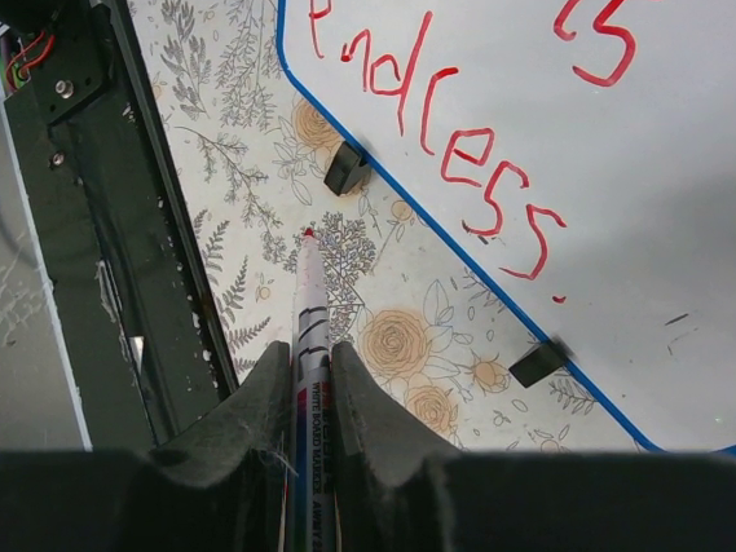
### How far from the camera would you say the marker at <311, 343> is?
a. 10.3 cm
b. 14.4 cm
b

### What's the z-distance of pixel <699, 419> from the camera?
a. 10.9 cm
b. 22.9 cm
b

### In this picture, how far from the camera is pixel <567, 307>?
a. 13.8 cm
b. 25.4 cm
b

